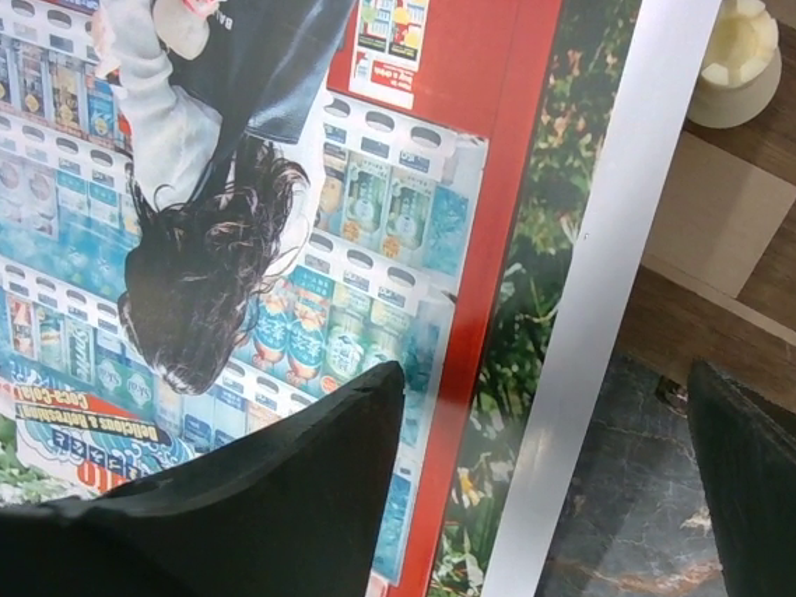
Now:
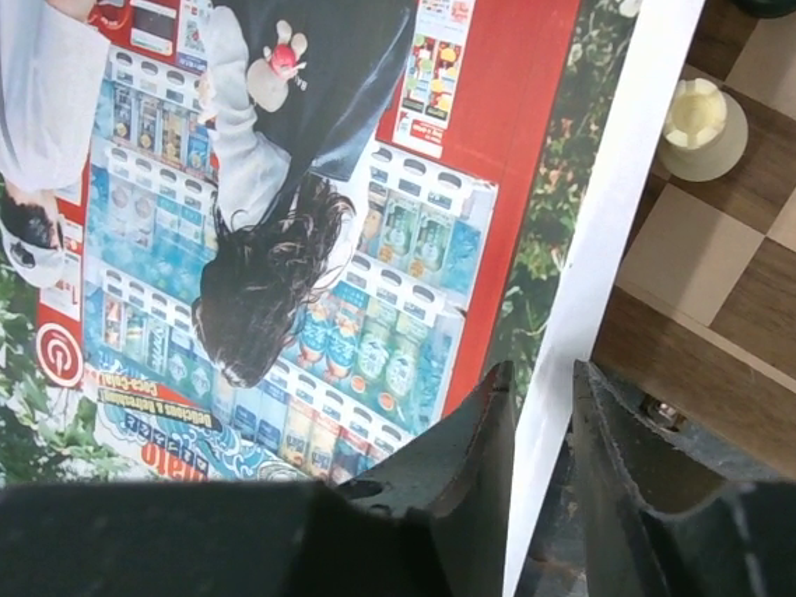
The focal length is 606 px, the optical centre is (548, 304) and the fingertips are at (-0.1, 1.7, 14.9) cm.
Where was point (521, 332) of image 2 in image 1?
[525, 318]
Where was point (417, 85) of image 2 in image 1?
[376, 17]
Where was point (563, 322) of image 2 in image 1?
[579, 305]
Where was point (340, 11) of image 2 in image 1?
out of view
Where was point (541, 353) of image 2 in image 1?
[552, 342]
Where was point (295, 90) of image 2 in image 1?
[219, 29]
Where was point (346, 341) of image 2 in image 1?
[310, 337]
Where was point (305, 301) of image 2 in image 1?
[256, 291]
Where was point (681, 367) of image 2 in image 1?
[706, 345]
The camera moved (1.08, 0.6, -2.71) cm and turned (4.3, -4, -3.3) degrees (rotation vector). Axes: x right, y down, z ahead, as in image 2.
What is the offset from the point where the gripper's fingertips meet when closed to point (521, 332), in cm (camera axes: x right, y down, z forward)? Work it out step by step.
In image 1: (525, 318)
Lens distortion: small
With the camera's turn undone = (525, 318) rotated by (-4.3, 4, 3.3) degrees = (565, 364)
Disparity in x = 565 − 521 = 44 px
Pixels from centre = 565 − 548 = 17 px
Depth = (focal length × move right − pixels from centre × move ahead) / disparity = (606 × 1.08 − 17 × (-2.71)) / 44 = (654.48 − (-46.07)) / 44 = 700.55 / 44 = 15.9 cm
Right of the camera = (x − centre x) × depth / focal length = (521 − 548) × 15.9 / 606 = -0.7 cm
Down from the camera = (y − centre y) × depth / focal length = (332 − 304) × 15.9 / 606 = 0.7 cm
From the fingertips = (right, down, depth) − fingertips = (-0.7, 0.7, 15.9) − (-0.1, 1.7, 14.9) = (-0.6, -1.0, 1.0) cm
If I closed now, would that point be between the fingertips? maybe
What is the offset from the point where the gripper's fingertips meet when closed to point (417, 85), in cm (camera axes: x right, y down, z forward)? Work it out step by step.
In image 1: (376, 17)
Lens distortion: small
With the camera's turn undone = (376, 17) rotated by (-4.3, 4, 3.3) degrees = (440, 67)
Disparity in x = 440 − 417 = 23 px
Pixels from centre = 440 − 548 = -108 px
Depth = (focal length × move right − pixels from centre × move ahead) / disparity = (606 × 1.08 − (-108) × (-2.71)) / 23 = (654.48 − 292.68) / 23 = 361.8 / 23 = 15.7 cm
Right of the camera = (x − centre x) × depth / focal length = (417 − 548) × 15.7 / 606 = -3.4 cm
Down from the camera = (y − centre y) × depth / focal length = (85 − 304) × 15.7 / 606 = -5.7 cm
From the fingertips = (right, down, depth) − fingertips = (-3.4, -5.7, 15.7) − (-0.1, 1.7, 14.9) = (-3.3, -7.4, 0.8) cm
If I closed now, would that point be between the fingertips? no
